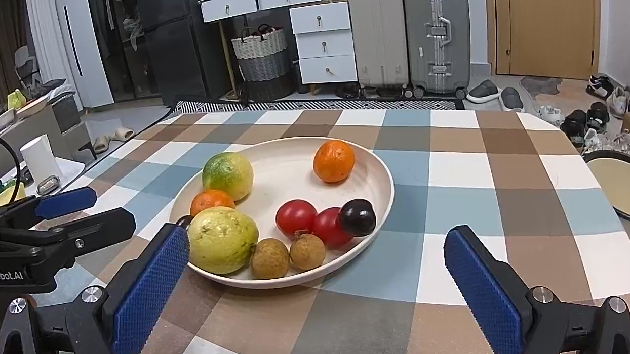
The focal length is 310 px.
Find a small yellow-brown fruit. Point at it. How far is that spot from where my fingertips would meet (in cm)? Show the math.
Where the fingertips would meet: pixel (319, 228), depth ≈ 12.9 cm
Small yellow-brown fruit: pixel (309, 248), depth ≈ 19.7 cm
Ahead = object depth − fingertip depth = 19.7 − 12.9 = 6.8 cm
Right of the fingertips ≈ -0.6 cm
Down from the fingertips ≈ 3.3 cm
Total distance = √(ahead² + right² + down²) = √(6.8² + (-0.6)² + 3.3²) = 7.6 cm
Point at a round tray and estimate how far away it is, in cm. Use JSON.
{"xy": [283, 164], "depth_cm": 33.6}
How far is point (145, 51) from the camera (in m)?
2.208
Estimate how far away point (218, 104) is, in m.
2.064
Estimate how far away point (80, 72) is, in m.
2.548
